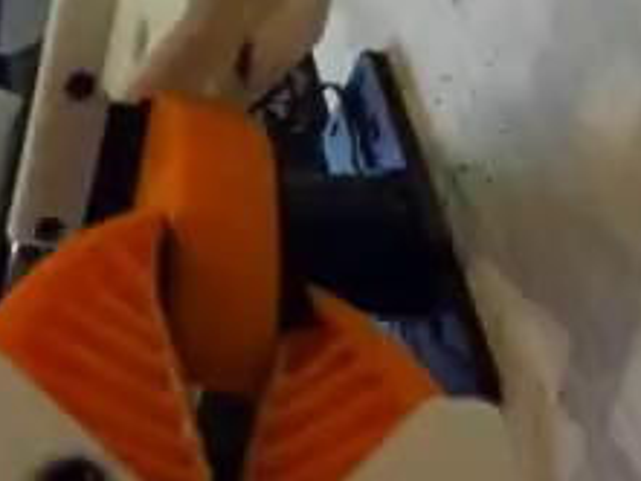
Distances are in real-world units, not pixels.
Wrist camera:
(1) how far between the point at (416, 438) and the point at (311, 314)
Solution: ~30mm.
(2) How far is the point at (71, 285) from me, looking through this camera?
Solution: ~173mm.
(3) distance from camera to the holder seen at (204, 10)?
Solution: ~208mm.
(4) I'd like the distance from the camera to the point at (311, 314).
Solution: ~181mm.
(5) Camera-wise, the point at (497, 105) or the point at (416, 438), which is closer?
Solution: The point at (416, 438).
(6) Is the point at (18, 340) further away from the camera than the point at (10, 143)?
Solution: Nope.
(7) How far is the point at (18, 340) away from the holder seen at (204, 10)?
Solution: ~80mm.
